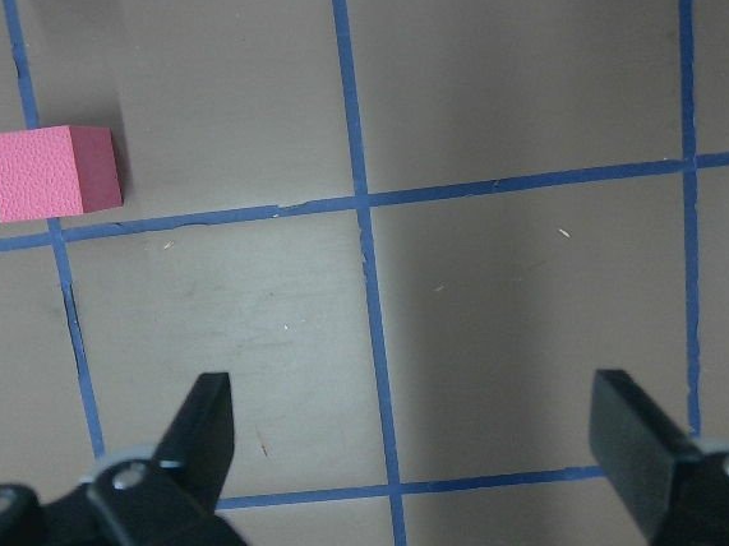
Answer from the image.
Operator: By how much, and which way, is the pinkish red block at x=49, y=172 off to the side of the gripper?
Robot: 0.227 m left
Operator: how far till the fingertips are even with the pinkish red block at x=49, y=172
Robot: approximately 0.239 m
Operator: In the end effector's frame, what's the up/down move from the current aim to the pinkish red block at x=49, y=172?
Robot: 0.032 m up
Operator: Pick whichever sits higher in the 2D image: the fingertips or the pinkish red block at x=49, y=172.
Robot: the pinkish red block at x=49, y=172
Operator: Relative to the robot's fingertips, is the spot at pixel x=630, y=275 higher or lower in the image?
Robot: higher
